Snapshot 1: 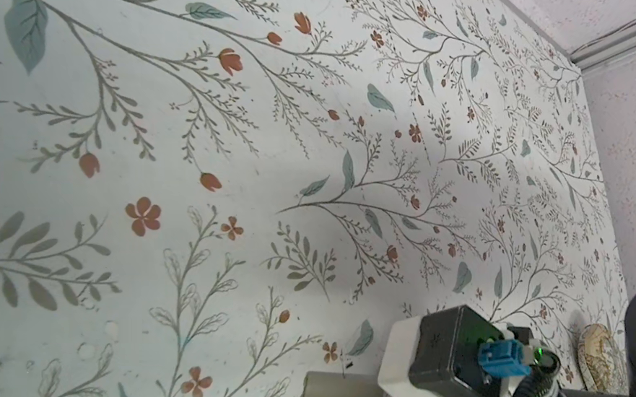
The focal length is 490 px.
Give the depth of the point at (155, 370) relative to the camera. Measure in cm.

24.5

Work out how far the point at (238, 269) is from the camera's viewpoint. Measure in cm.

28.2

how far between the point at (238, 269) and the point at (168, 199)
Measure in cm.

5.0

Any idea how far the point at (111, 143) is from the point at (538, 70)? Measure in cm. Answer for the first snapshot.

57.1

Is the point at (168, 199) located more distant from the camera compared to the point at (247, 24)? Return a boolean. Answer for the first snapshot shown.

False

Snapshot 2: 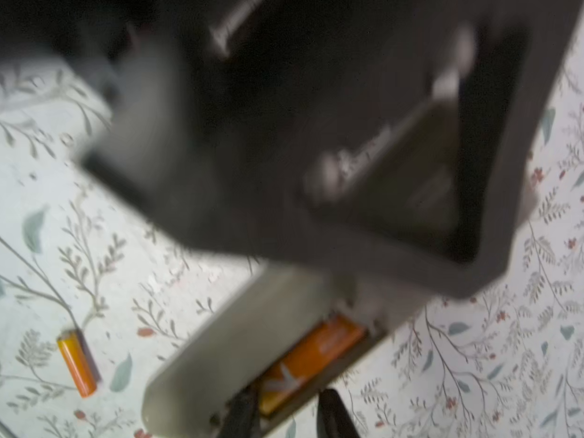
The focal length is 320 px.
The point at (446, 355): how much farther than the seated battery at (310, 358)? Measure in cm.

23.6

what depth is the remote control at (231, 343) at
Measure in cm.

8.5

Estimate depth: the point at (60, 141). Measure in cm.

17.7

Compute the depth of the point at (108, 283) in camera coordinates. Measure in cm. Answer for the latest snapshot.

20.2

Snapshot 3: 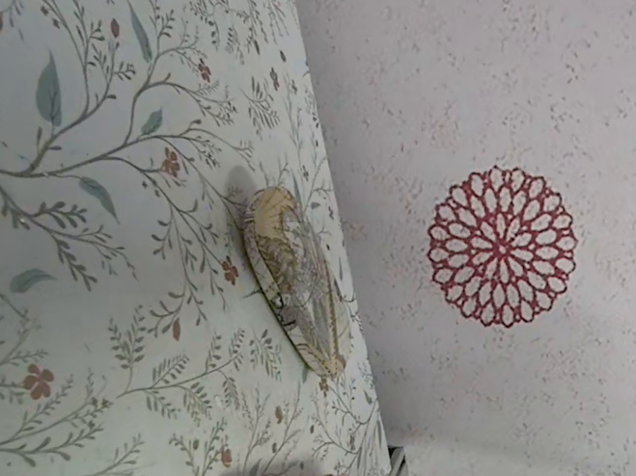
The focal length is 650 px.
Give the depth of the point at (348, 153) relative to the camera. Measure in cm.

76.0

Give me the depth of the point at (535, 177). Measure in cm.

69.8

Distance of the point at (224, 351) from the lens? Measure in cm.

43.3

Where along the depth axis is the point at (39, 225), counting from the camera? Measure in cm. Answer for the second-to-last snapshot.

18.3

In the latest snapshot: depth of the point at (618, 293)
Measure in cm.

67.8

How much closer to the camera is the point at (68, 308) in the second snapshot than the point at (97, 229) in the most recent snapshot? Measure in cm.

15.2

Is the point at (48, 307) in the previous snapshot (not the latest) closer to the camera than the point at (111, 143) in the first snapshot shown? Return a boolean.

True

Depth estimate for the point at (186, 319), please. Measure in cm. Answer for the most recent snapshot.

40.1

